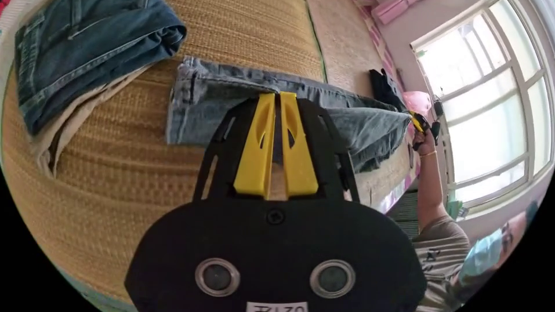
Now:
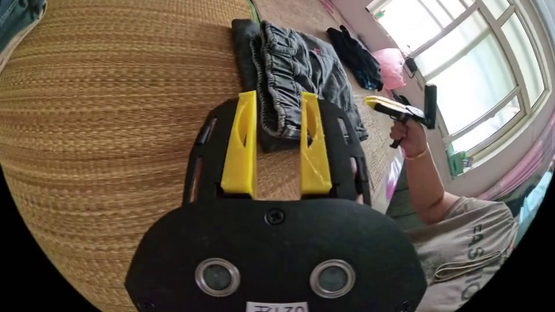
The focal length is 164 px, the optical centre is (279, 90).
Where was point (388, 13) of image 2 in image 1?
[428, 54]
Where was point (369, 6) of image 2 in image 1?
[413, 43]
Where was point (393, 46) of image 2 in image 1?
[426, 88]
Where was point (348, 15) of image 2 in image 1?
[392, 47]
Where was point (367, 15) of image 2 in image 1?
[409, 52]
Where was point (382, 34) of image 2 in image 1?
[419, 73]
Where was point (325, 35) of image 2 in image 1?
[366, 74]
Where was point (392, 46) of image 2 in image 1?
[425, 88]
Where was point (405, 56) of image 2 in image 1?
[434, 100]
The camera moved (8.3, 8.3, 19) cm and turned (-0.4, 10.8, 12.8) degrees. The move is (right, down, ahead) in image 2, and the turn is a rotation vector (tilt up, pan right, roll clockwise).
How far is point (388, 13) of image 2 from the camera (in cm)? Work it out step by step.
In image 1: (428, 54)
Lens distortion: too large to triangulate
Depth ≈ 147.9 cm
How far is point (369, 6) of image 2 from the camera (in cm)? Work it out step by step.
In image 1: (413, 43)
Lens distortion: too large to triangulate
Depth ≈ 149.6 cm
